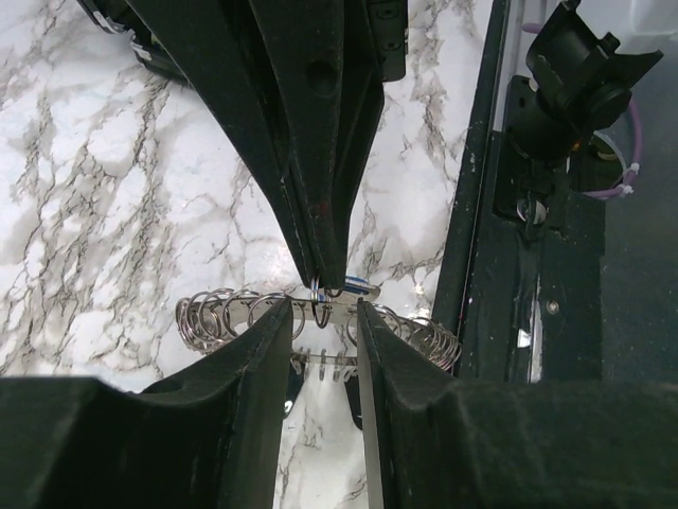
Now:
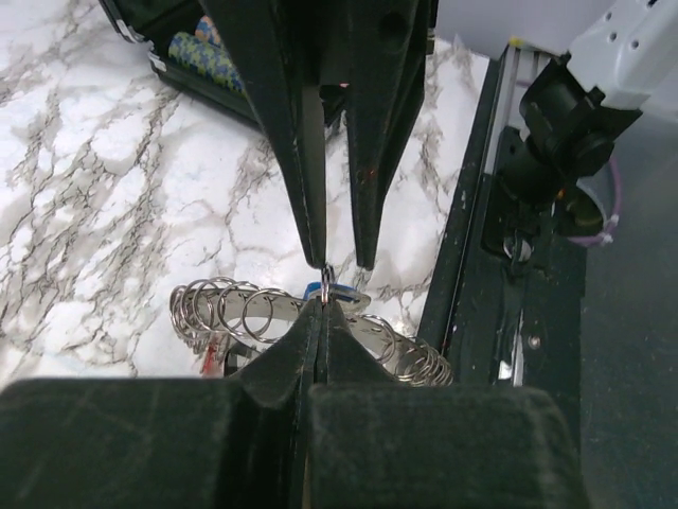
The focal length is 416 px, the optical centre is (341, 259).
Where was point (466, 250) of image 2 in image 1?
[478, 217]
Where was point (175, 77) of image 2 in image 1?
[161, 66]
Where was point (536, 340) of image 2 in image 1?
[555, 305]
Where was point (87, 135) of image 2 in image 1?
[82, 138]
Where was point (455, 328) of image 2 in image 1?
[470, 300]
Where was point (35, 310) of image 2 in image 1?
[59, 323]
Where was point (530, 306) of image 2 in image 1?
[547, 270]
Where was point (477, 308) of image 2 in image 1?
[492, 277]
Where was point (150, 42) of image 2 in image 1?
[131, 31]
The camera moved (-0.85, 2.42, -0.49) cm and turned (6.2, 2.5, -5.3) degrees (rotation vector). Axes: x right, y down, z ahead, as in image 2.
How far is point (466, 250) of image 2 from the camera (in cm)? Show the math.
Same point in image 1: (478, 217)
Lens distortion: small
With the camera's turn undone = (478, 217) rotated by (-6.2, -2.5, 5.3) degrees = (459, 274)
Shift in y = 274 - 250 = 24 px
Pixels from centre = 274 - 259 = 15 px
Depth = (focal length * move down - pixels from centre * move ahead) / shift = (416 * 2.42 - 15 * (-0.49)) / 24 = (1006.72 - (-7.35)) / 24 = 1014.07 / 24 = 42.3 cm
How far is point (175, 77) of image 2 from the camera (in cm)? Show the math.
Same point in image 1: (161, 66)
Lens distortion: small
With the camera's turn undone = (161, 66) rotated by (-6.2, -2.5, 5.3) degrees = (164, 99)
Shift in y = 99 - 77 = 22 px
Pixels from centre = 99 - 259 = -160 px
Depth = (focal length * move down - pixels from centre * move ahead) / shift = (416 * 2.42 - (-160) * (-0.49)) / 22 = (1006.72 - 78.4) / 22 = 928.32 / 22 = 42.2 cm
